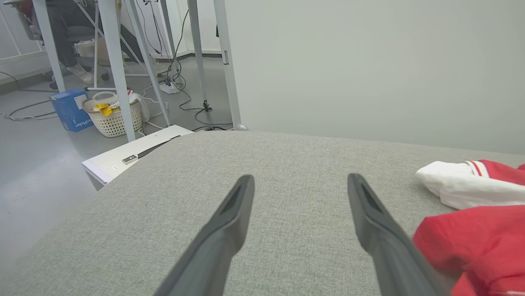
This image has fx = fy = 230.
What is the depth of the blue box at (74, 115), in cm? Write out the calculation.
True size ~ 19.1 cm
Edges: (66, 91), (79, 130)
Apparent size = sqrt((79 - 66)**2 + (130 - 91)**2) = 41 px
Depth = focal length * true size / apparent size = 230 * 19.1 / 41 = 107.1 cm
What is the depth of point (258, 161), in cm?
31.8
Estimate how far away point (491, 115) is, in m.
0.495
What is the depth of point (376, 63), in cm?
50.0
